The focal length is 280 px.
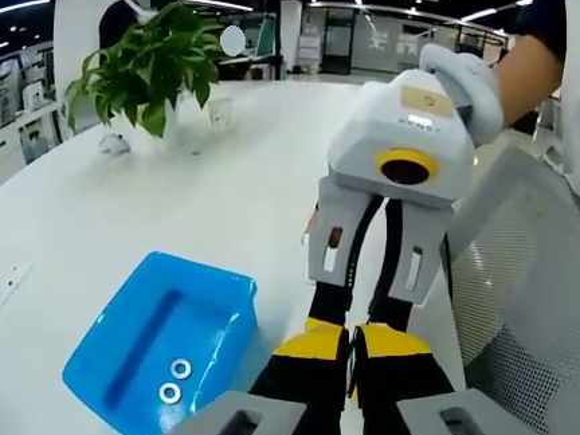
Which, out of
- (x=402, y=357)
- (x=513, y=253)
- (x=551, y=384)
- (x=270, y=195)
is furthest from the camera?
(x=270, y=195)

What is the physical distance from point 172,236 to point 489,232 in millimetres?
410

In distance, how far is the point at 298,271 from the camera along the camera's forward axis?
0.32 metres

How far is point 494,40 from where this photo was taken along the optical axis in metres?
3.97

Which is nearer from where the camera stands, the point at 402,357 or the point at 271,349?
the point at 402,357

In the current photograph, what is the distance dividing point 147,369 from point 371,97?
0.896ft

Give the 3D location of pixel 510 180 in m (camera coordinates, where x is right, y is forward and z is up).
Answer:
(0.254, 0.254, 0.041)

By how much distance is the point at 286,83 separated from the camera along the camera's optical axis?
58.99 inches

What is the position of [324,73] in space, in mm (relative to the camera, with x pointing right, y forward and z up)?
(637, 5528, 3109)

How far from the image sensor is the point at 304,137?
69.0 cm

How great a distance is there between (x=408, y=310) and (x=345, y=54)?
247.65 inches

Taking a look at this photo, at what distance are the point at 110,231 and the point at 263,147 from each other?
1.273ft

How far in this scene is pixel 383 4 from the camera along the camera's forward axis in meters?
4.42

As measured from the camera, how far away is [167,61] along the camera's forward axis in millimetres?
463

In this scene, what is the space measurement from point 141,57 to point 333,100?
2.784ft

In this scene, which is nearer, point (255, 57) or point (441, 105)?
point (441, 105)

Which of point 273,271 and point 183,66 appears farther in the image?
point 183,66

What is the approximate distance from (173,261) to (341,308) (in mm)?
179

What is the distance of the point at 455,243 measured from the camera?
0.33 metres

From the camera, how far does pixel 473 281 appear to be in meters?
0.28

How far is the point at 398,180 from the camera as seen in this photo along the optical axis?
0.13 metres

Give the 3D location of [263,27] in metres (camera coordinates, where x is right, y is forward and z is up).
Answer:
(-0.215, 1.440, 1.134)

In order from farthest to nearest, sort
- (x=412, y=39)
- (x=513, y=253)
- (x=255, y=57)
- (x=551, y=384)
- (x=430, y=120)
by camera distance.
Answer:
(x=412, y=39), (x=255, y=57), (x=513, y=253), (x=551, y=384), (x=430, y=120)
